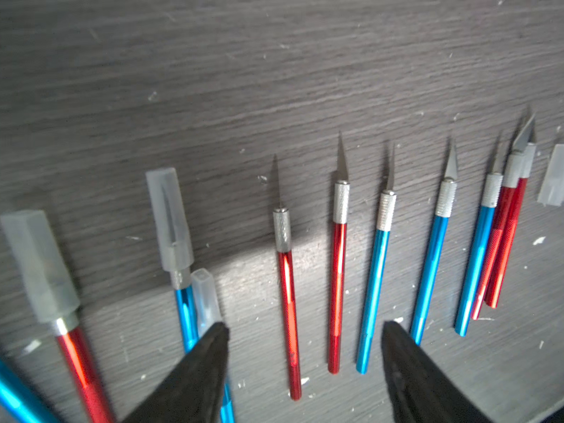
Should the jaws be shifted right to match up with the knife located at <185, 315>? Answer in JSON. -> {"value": false}
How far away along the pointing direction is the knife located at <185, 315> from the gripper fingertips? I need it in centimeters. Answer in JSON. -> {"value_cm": 1.3}
